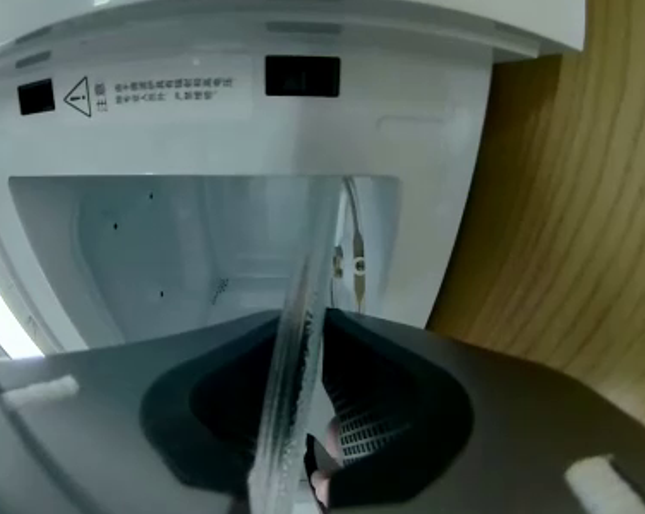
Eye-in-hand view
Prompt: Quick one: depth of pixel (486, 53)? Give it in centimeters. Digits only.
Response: 5.7

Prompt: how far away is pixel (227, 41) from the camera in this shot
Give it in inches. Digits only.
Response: 2.0

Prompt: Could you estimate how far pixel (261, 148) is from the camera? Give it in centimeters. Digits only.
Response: 7.0

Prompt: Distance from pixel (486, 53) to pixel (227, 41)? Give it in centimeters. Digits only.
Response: 7.9

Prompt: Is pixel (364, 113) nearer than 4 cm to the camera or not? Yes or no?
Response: No

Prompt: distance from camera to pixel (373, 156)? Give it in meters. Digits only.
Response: 0.075

